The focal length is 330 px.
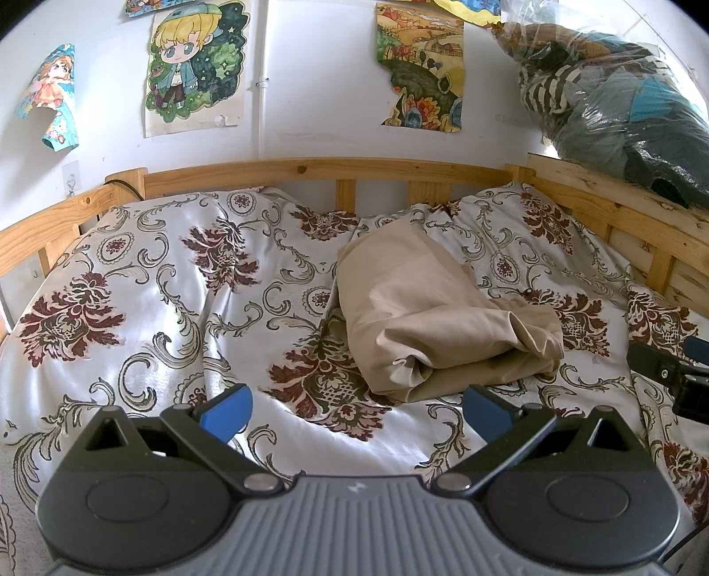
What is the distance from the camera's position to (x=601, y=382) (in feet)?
1.12

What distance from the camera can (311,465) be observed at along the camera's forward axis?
25.3 cm

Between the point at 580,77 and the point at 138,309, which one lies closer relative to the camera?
the point at 138,309

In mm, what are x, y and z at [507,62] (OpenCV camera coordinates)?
(452, -737, 714)

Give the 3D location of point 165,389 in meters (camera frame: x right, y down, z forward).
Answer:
(-0.197, 0.085, 0.289)

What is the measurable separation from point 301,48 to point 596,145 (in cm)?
71.9

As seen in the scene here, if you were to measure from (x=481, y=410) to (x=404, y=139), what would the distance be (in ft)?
2.71

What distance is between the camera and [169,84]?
56.4 cm

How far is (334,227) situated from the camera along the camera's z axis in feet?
2.30

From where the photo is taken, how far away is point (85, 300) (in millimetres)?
315

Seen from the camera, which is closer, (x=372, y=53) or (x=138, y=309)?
(x=138, y=309)

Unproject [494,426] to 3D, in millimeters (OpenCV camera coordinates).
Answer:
(49, 43, 105)

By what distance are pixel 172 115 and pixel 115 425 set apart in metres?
0.82

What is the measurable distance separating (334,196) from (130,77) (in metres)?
0.64

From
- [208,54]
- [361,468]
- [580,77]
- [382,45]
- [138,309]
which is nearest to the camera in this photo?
[361,468]

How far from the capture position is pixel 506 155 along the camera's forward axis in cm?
86.4

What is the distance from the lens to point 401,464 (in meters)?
0.27

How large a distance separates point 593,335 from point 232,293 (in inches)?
22.54

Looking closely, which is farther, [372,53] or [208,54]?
[372,53]

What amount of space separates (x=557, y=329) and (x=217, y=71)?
86.3 cm

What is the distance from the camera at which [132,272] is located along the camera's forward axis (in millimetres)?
391

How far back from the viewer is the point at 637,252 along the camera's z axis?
0.53 m

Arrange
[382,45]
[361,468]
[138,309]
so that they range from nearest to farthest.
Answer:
1. [361,468]
2. [138,309]
3. [382,45]
